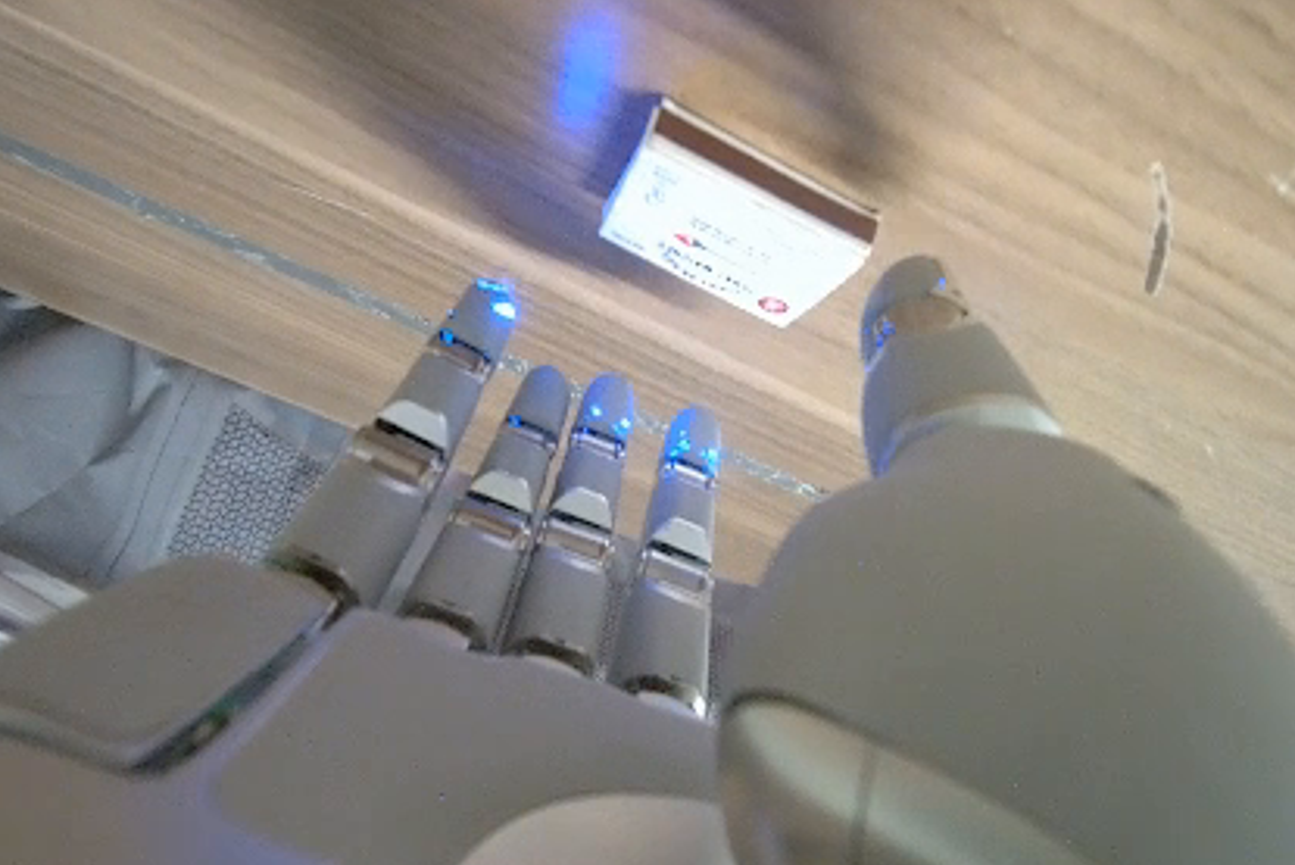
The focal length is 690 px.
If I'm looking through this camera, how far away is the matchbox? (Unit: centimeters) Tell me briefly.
That's 14.9 centimetres.
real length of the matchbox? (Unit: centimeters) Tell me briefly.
Approximately 5.4 centimetres.
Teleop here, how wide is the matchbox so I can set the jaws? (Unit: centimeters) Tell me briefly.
Probably around 3.3 centimetres.
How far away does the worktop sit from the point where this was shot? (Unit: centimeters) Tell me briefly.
Close to 17.1 centimetres.
